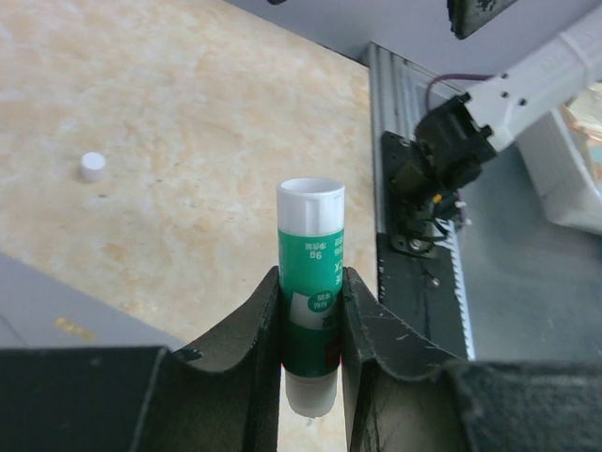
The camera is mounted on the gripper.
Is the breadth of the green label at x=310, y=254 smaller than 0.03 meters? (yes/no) Yes
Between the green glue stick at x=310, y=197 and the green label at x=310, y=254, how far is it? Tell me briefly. ~0.016 meters
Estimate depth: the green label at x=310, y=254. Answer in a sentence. I'd say 0.113 meters.
